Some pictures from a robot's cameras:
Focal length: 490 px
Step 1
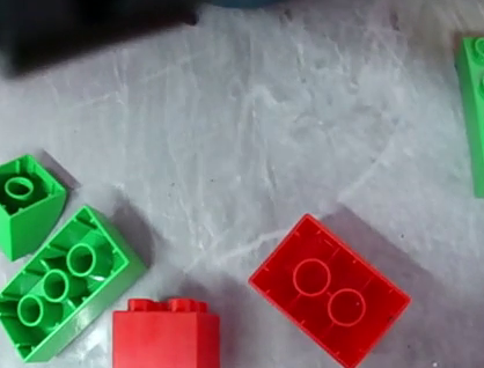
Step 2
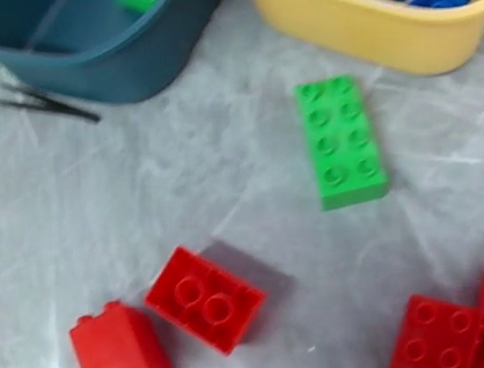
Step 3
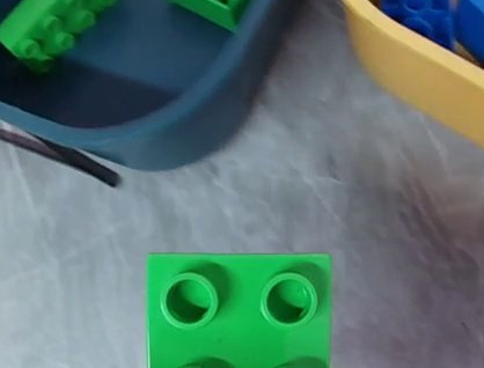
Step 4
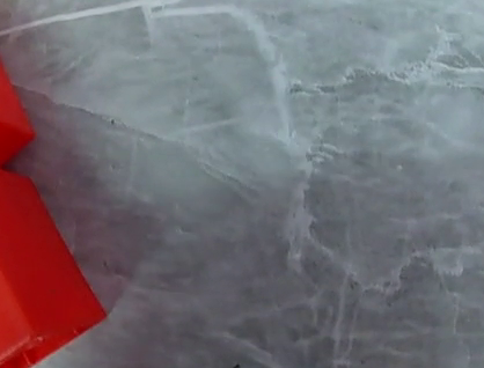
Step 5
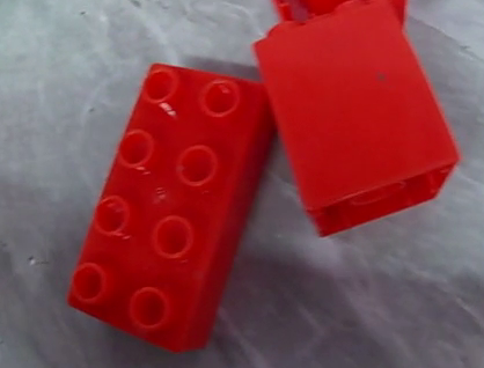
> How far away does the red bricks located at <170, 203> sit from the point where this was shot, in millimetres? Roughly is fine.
approximately 109mm
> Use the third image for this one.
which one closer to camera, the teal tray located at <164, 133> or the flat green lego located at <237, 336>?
the flat green lego
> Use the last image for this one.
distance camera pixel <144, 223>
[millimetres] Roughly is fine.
approximately 109mm
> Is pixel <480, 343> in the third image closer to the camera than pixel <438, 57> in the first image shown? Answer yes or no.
yes
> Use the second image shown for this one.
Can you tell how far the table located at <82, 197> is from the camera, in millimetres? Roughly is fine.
approximately 275mm
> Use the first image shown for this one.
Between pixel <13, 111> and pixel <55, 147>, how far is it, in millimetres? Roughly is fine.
approximately 40mm
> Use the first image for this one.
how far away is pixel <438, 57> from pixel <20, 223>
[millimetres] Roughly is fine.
approximately 194mm
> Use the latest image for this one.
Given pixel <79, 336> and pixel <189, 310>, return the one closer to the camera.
pixel <189, 310>
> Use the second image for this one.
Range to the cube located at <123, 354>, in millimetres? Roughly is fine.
approximately 199mm
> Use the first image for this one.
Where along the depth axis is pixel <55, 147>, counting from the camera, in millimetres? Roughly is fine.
approximately 224mm
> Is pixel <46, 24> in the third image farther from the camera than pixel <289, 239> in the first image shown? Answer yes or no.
yes
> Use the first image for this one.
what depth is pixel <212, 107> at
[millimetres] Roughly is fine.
approximately 213mm
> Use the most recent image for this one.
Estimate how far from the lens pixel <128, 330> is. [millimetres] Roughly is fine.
approximately 103mm
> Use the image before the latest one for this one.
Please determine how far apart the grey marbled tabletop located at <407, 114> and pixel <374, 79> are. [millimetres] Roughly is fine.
approximately 11mm
